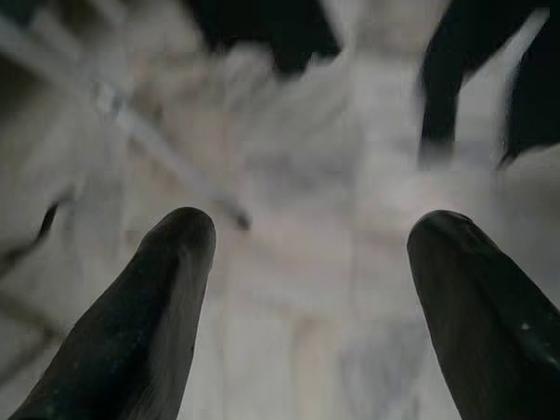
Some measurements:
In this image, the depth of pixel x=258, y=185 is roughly 32.1in.
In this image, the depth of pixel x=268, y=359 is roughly 27.3in.
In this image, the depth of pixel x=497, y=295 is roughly 2.6in.
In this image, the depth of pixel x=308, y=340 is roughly 26.8in.
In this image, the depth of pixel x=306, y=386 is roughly 25.8in.
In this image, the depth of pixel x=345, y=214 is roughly 29.4in.
